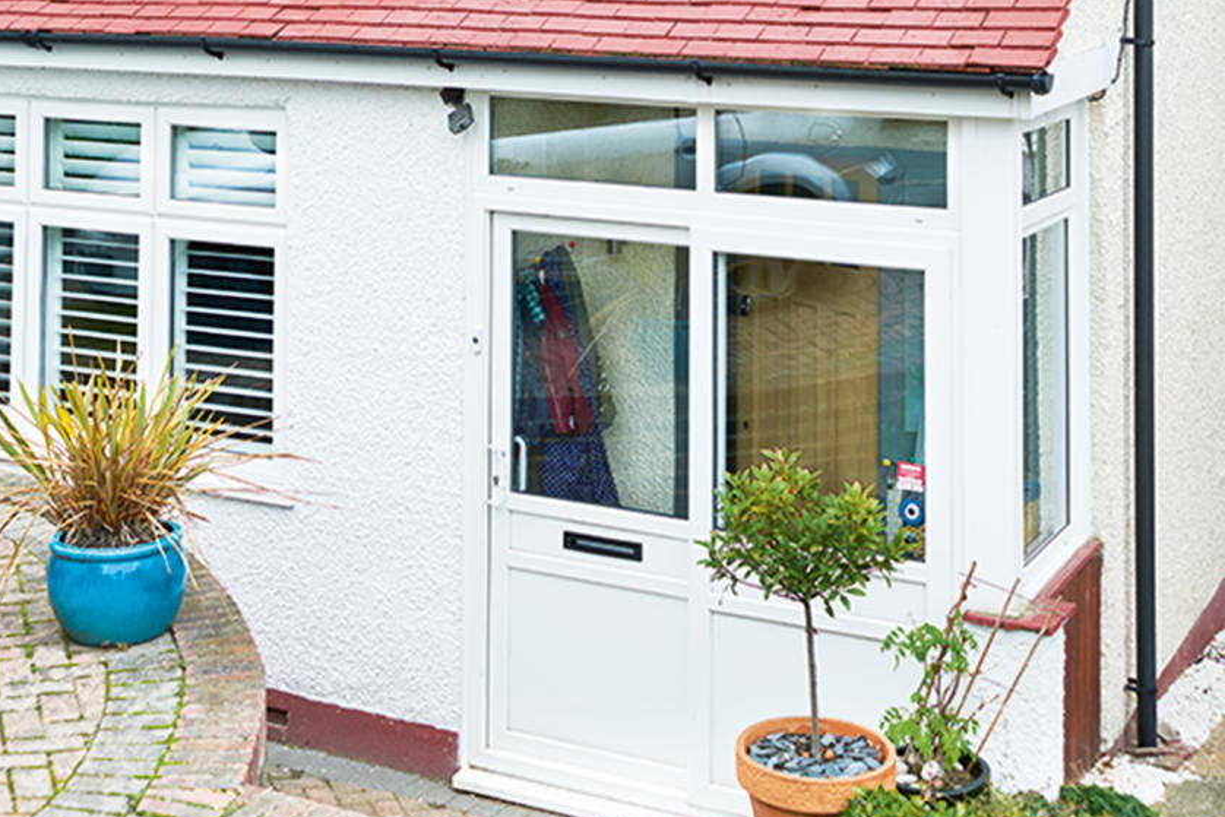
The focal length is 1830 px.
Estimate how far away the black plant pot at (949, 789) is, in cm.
666.8
